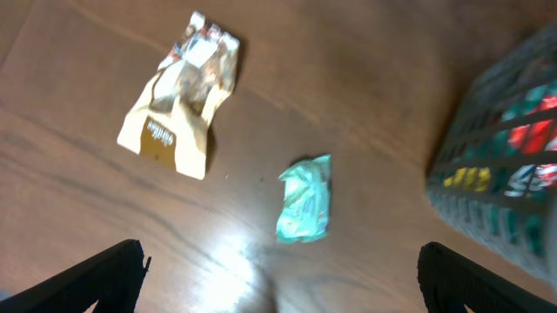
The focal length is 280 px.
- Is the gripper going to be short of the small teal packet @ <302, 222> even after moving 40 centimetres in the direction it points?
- No
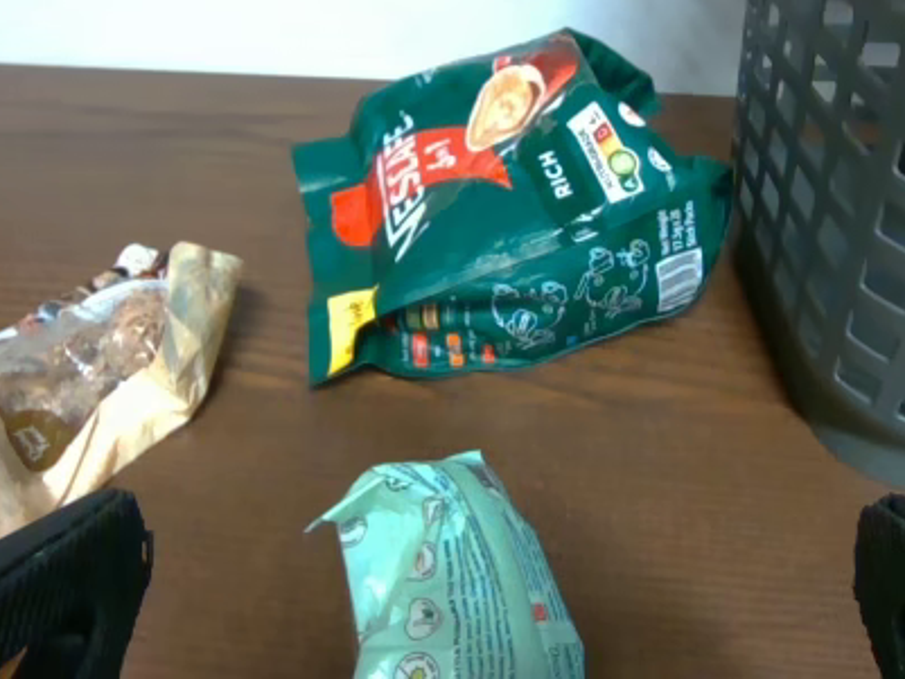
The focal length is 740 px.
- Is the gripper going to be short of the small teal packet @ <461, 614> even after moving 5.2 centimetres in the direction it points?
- Yes
